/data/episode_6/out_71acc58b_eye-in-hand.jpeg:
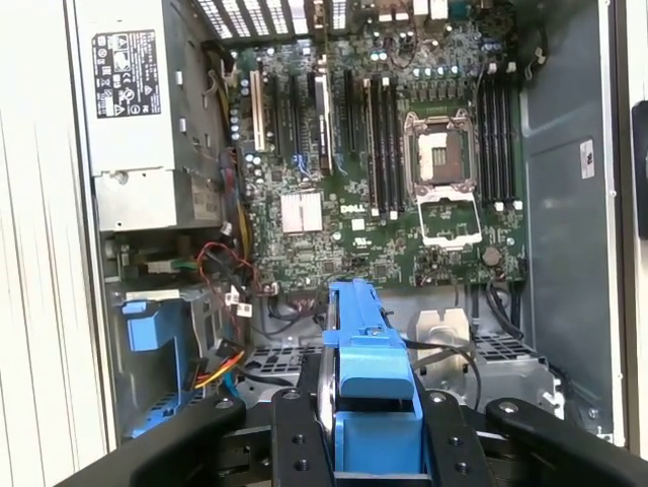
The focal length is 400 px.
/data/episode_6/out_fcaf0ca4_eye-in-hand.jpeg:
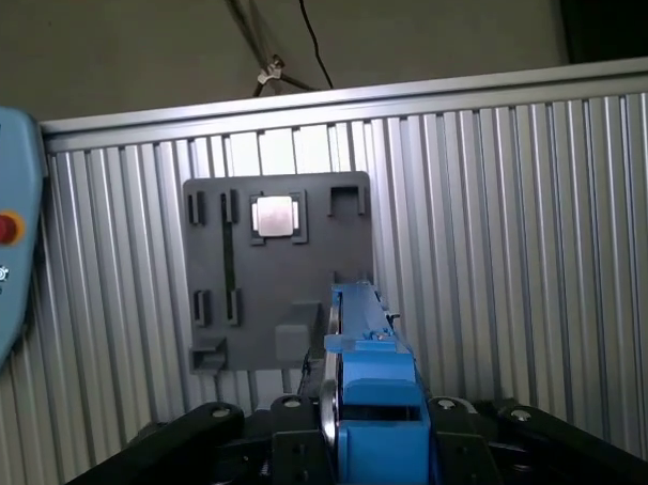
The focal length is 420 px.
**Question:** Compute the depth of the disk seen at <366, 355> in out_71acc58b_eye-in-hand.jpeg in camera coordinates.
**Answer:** The camera is 10.3 cm from the disk seen at <366, 355> in out_71acc58b_eye-in-hand.jpeg.

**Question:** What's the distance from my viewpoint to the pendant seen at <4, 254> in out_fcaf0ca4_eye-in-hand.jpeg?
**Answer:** Around 43.9 cm.

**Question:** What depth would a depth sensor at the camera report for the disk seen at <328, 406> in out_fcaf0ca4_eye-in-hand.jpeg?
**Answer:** It's roughly 10.3 cm from the lens.

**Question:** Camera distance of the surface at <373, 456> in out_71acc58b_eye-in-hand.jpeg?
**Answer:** Looks like 9.1 cm.

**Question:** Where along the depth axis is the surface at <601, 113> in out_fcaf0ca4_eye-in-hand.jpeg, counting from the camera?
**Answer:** The depth is 45.1 cm.

